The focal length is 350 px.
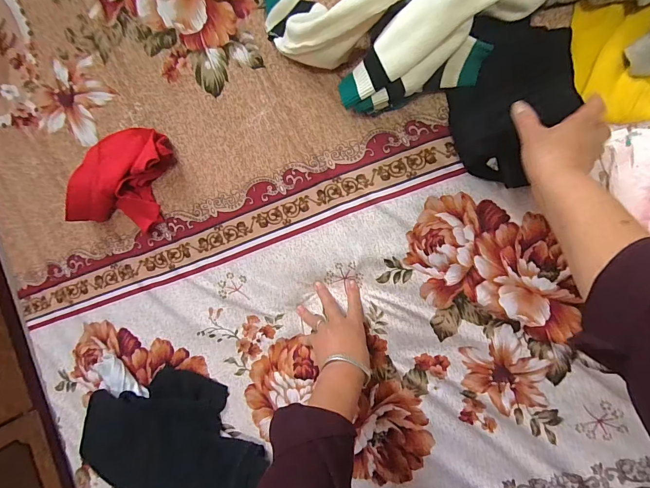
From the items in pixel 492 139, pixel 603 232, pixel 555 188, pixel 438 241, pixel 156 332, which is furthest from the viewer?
pixel 156 332

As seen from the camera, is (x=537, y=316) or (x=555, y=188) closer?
(x=555, y=188)

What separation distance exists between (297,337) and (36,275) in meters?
0.459

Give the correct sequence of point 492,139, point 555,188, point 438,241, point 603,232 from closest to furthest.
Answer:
point 603,232, point 555,188, point 492,139, point 438,241

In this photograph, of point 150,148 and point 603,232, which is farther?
point 150,148

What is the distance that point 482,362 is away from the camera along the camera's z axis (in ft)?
1.609

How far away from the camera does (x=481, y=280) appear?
0.488m

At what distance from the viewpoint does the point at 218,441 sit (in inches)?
21.28

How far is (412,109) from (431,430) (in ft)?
1.500

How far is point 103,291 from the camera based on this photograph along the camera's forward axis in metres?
0.571

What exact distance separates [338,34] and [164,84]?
0.300 m

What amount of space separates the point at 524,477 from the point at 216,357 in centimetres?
46.7

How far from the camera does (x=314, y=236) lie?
53.4 centimetres

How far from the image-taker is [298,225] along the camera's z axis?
0.539 metres

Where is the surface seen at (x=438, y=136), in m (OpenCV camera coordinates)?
(0.158, -0.151, 0.492)

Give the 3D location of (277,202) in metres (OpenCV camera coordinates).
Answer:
(-0.072, -0.063, 0.538)

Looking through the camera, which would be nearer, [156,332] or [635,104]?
[635,104]

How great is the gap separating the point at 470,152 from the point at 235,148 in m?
0.339

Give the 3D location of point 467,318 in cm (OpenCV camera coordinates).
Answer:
(20.0, 10.5, 49.5)

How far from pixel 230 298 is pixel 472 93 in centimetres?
44.9

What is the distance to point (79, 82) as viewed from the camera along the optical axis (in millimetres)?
560

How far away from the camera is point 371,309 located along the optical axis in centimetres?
53.1

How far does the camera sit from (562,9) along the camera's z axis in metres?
0.463
